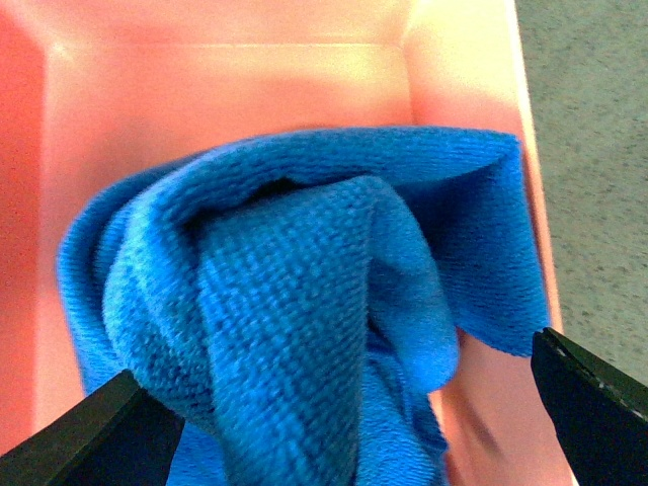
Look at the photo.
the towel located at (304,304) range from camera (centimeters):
6.6
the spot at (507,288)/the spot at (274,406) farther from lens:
spot at (507,288)
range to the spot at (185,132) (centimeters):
23.2
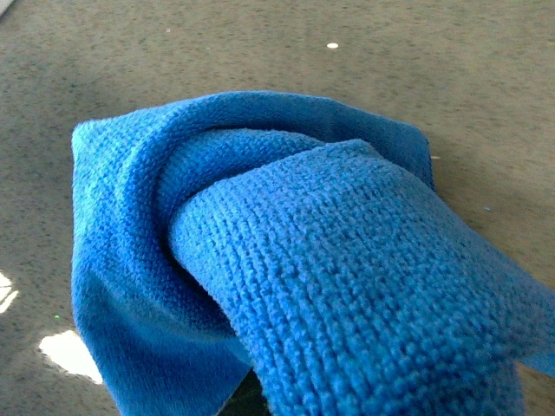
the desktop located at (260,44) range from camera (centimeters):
31.9
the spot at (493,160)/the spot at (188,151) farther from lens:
spot at (493,160)
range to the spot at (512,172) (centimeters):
25.0
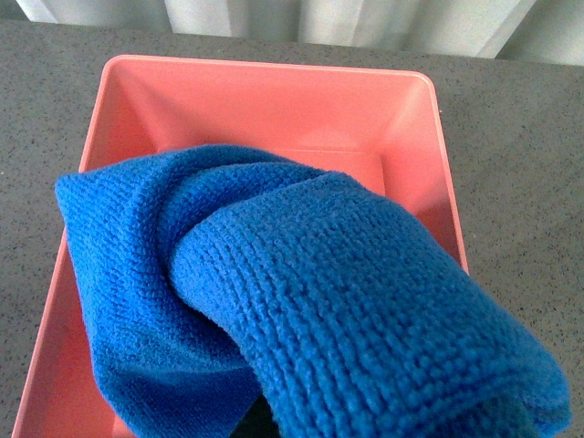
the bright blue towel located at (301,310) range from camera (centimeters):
6.2
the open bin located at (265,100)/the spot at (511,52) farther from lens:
spot at (511,52)
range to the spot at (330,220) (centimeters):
7.1
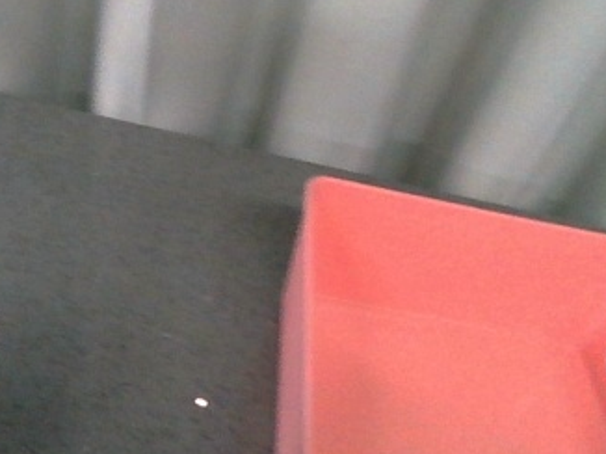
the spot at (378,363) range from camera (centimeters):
53.7
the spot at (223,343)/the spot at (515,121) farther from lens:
spot at (515,121)
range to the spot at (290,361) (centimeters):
46.1
